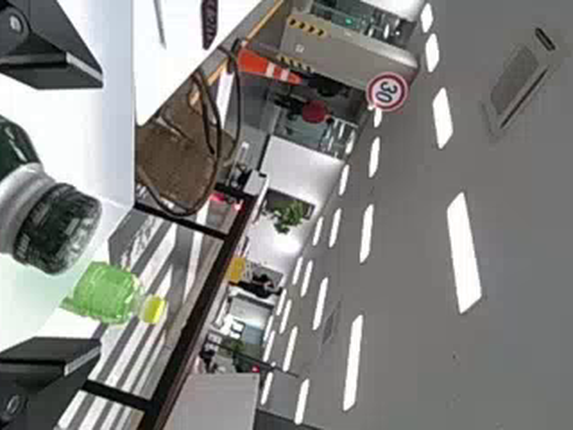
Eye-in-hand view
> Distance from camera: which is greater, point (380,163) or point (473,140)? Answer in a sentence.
Point (380,163), it's more distant.
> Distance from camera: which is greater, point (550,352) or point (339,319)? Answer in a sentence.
Point (339,319), it's more distant.
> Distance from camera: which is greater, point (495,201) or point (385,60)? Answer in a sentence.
Point (385,60), it's more distant.
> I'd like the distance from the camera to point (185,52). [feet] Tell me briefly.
3.1 ft, roughly.
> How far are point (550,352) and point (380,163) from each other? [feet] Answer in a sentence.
It comes to 20.4 ft.
